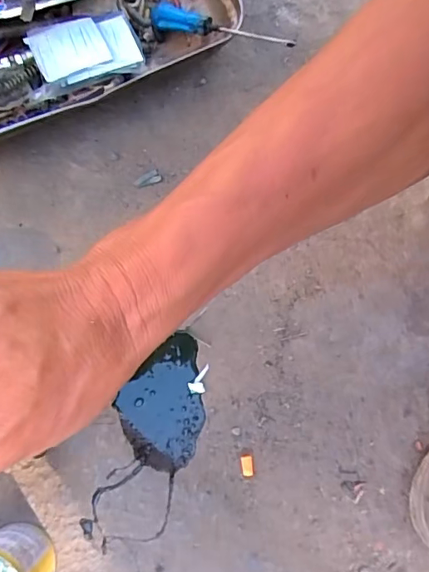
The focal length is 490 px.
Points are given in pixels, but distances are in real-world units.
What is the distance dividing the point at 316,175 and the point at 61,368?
0.137 meters

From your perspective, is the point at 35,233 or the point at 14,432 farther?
the point at 35,233

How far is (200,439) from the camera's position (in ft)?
1.565

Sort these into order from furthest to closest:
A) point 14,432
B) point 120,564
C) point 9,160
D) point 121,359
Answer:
point 9,160, point 120,564, point 121,359, point 14,432

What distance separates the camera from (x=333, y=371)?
499 millimetres

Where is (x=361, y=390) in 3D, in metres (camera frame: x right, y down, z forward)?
(0.139, 0.100, 0.498)

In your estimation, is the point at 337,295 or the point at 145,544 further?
the point at 337,295

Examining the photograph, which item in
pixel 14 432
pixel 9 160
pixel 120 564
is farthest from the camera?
pixel 9 160

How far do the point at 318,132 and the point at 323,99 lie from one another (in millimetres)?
18

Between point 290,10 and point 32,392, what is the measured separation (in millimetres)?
539

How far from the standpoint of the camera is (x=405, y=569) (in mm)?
480

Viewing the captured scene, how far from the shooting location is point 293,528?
476mm

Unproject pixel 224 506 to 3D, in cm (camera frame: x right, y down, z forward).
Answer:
(0.7, 20.4, 46.7)

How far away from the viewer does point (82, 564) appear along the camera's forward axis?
1.443ft

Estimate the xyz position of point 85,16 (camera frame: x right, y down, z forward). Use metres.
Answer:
(-0.134, -0.279, 0.485)

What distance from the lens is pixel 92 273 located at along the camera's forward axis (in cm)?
19.8

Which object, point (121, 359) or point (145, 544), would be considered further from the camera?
point (145, 544)

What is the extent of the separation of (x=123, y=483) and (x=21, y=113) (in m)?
0.374

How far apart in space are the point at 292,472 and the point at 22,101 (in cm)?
45.2

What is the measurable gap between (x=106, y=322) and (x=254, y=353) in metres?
0.326

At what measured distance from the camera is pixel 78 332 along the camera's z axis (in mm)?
177

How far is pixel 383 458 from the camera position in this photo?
1.612 feet

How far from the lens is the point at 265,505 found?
476mm
